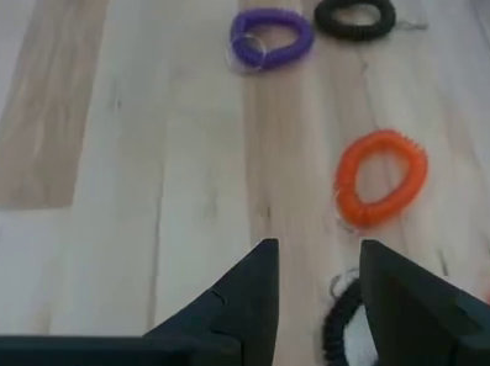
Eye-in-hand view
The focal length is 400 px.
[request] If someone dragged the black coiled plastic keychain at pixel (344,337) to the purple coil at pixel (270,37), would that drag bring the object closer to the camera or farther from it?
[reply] Farther.
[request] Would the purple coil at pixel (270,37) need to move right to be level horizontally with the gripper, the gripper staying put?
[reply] Yes.
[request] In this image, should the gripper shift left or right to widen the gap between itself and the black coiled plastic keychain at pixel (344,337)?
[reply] Left.
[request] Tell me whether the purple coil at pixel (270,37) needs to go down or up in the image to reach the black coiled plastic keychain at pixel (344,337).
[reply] Down.
